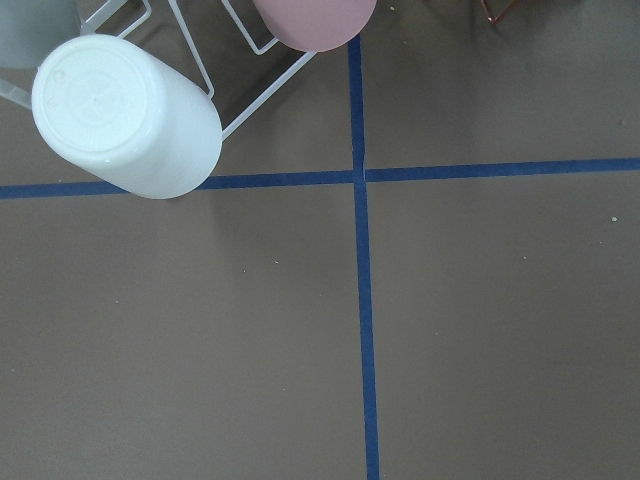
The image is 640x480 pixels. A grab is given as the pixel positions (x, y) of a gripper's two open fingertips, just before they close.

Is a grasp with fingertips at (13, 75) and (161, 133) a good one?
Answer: No

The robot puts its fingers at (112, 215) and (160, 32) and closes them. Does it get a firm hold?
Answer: Yes

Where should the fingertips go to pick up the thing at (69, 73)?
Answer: [[91, 197], [175, 49]]

